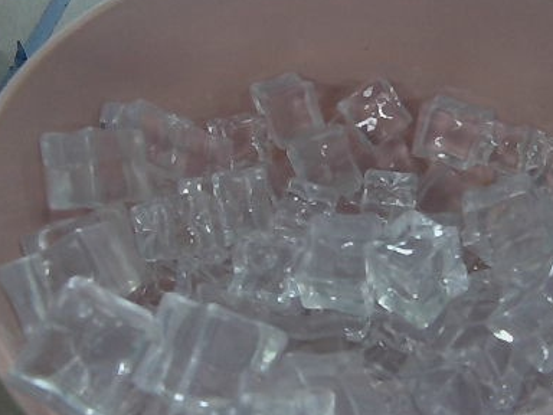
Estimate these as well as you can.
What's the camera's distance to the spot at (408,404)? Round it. 17 cm
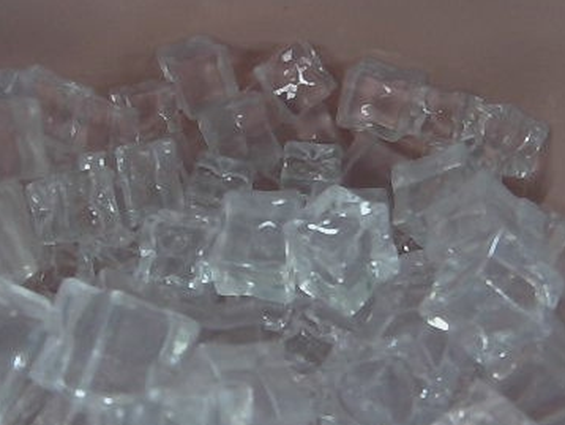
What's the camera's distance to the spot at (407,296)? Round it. 19 cm
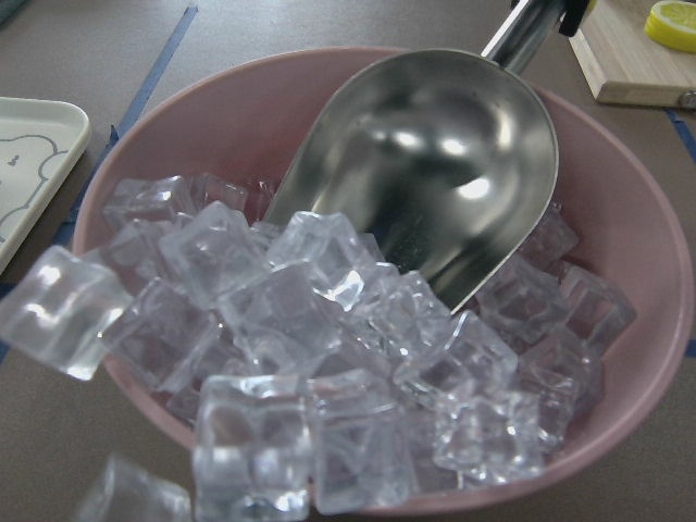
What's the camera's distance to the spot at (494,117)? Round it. 20 cm
